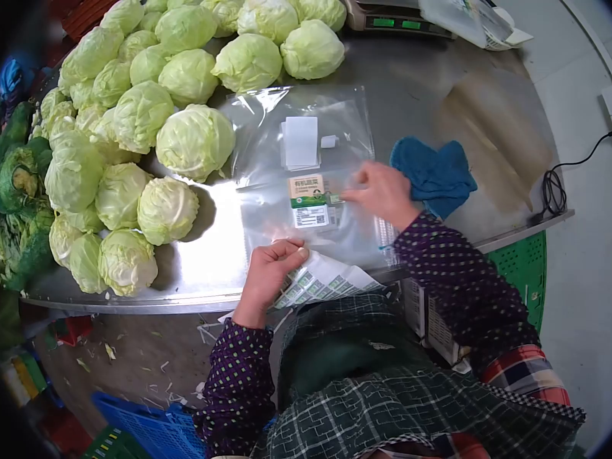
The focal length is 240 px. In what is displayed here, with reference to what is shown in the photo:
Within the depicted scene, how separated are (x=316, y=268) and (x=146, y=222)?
0.29 metres

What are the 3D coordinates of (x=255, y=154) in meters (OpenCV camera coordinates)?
(-0.095, -0.139, 0.415)

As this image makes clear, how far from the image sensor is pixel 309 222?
0.41m

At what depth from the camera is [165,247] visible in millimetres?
422

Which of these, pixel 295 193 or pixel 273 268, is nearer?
pixel 273 268

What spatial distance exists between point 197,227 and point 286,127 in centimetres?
26.0

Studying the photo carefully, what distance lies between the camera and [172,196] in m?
0.34

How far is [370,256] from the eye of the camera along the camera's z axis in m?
0.41

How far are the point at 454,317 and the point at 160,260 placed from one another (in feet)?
1.78

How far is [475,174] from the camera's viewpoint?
445 mm

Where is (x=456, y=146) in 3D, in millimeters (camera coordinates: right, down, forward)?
(334, -185, 422)

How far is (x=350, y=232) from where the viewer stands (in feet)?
1.35

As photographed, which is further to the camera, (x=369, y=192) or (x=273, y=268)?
(x=369, y=192)

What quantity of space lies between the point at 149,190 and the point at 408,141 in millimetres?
500

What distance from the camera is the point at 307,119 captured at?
0.37 metres

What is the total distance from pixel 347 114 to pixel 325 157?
0.366 ft

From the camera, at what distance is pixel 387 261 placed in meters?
0.42

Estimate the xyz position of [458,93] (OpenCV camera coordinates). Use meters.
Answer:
(0.386, -0.352, 0.432)

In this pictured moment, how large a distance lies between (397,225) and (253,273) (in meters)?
0.22

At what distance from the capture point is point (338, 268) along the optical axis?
0.36 metres
